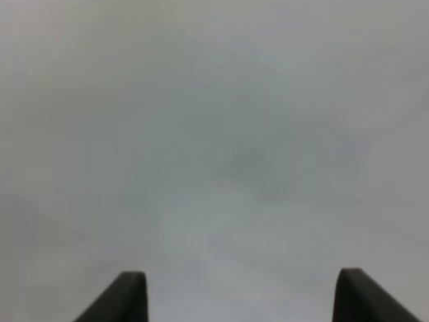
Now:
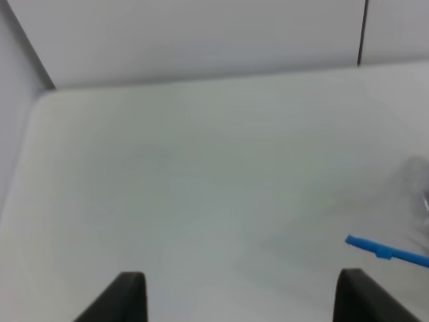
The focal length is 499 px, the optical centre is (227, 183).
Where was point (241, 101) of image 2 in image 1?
out of view
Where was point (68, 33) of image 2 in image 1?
out of view
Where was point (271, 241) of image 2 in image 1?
[310, 168]
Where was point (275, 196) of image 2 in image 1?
[317, 60]
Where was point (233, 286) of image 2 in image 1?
[222, 282]
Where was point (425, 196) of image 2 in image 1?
out of view
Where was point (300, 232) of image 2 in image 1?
[381, 143]
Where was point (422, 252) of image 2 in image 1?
out of view
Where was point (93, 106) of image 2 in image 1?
out of view
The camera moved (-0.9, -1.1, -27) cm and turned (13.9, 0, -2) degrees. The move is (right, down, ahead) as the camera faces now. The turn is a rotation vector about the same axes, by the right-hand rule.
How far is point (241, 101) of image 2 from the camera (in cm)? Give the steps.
Same point in image 1: out of view, so can't triangulate
Depth by eye: about 56.8 cm
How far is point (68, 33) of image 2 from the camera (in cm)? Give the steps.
Same point in image 1: out of view, so can't triangulate
Depth by eye: about 55.7 cm
